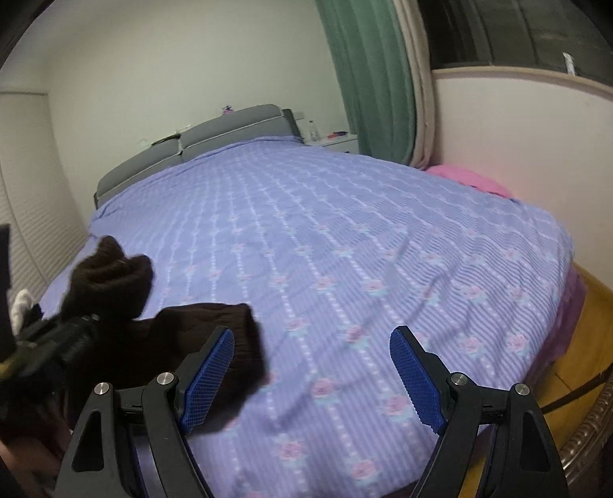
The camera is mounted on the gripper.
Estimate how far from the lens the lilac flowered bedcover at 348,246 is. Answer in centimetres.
35.6 cm
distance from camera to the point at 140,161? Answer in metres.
1.591 m
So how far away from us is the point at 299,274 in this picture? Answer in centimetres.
33.0 cm
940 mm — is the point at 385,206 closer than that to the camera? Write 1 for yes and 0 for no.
1
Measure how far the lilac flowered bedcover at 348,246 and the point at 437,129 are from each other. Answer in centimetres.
142.1 cm
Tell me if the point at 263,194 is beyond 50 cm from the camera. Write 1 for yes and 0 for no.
1
